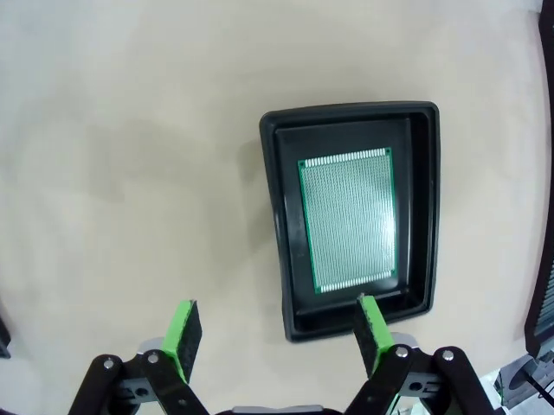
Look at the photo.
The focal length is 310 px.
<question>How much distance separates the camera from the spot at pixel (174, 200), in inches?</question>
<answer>9.5 in</answer>
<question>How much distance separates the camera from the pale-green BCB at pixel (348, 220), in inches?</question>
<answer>10.2 in</answer>
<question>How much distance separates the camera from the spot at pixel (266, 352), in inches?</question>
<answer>11.5 in</answer>
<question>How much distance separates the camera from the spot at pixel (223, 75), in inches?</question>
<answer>8.6 in</answer>
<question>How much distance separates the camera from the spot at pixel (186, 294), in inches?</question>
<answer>10.5 in</answer>
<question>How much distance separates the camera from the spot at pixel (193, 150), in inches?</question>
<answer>9.1 in</answer>
